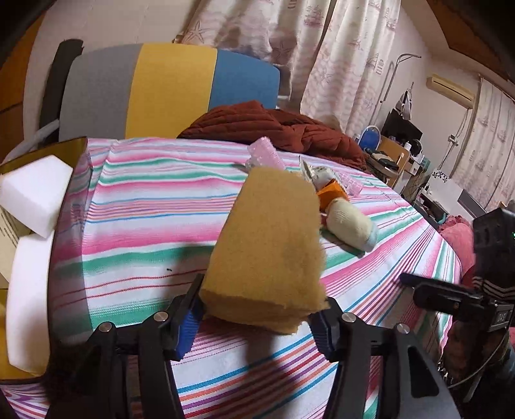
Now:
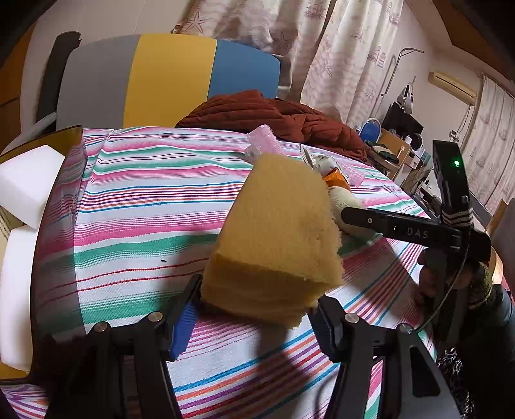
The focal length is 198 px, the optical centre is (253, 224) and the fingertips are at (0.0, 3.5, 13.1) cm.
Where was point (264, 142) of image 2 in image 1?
[264, 154]
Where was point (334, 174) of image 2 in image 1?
[332, 185]
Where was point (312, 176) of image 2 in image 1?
[303, 193]
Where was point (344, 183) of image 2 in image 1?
[343, 193]
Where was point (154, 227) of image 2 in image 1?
[158, 237]
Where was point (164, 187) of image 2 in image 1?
[168, 199]
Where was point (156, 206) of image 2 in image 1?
[160, 217]
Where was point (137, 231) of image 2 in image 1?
[143, 242]
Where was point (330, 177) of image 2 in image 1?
[328, 188]
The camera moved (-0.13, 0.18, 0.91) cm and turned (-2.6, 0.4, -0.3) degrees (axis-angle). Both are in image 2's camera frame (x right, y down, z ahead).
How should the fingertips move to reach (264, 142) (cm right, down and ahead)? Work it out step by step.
In image 1: (264, 154)
Lens distortion: small
Without the rotation = (264, 154) rotated by (2.6, -0.4, 0.3) degrees = (263, 144)
Disparity in y = 144 - 142 = 2 px, too small to triangulate
Estimated depth ~ 28.3 cm
Right of the camera ~ 1.8 cm
Down from the camera ~ -12.5 cm
From the fingertips = (right, down, depth) - fingertips = (1.8, -12.5, 28.3) - (0.0, 3.5, 13.1) = (1.8, -16.0, 15.2) cm
Between the fingers? no
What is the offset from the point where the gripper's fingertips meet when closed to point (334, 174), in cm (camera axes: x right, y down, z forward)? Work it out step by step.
In image 1: (332, 185)
Lens distortion: small
Without the rotation = (332, 185) rotated by (2.6, -0.4, 0.3) degrees = (331, 176)
Disparity in x = 331 - 334 = -3 px, too small to triangulate
Estimated depth ~ 23.5 cm
Right of the camera ~ 10.6 cm
Down from the camera ~ -6.5 cm
From the fingertips = (right, down, depth) - fingertips = (10.6, -6.5, 23.5) - (0.0, 3.5, 13.1) = (10.6, -10.0, 10.4) cm
Between the fingers? no
